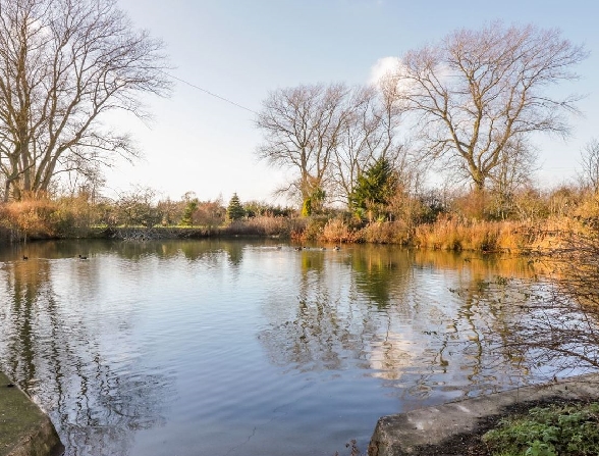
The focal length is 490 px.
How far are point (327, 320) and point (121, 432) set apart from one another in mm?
5109

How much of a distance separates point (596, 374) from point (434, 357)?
243cm

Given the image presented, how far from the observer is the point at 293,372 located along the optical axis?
6.36 metres

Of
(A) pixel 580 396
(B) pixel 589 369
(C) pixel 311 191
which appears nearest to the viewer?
(A) pixel 580 396

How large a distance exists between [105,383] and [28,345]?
2.12 metres

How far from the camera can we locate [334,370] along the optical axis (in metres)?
6.42

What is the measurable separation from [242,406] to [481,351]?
3.77m

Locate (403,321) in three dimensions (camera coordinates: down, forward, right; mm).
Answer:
(1725, 9062, 1915)

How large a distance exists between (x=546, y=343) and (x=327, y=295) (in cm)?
859

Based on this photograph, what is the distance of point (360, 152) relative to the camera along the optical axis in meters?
37.3

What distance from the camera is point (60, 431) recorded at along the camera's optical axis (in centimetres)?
456

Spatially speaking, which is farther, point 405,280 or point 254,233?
point 254,233

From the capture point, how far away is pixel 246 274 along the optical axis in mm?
15715

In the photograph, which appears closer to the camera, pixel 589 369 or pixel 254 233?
pixel 589 369

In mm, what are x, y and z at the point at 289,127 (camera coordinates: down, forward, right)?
(-7820, 38554, -765)

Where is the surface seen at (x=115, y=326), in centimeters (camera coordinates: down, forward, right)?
(172, 849, -320)

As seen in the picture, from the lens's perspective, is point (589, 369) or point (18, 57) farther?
point (18, 57)

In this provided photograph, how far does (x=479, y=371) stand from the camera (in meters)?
6.34

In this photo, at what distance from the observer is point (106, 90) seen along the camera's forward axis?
28412 millimetres

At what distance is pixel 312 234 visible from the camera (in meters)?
33.0

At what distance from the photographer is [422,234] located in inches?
1049

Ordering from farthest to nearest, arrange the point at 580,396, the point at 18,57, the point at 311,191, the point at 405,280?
1. the point at 311,191
2. the point at 18,57
3. the point at 405,280
4. the point at 580,396

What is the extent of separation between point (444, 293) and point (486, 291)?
1.08m
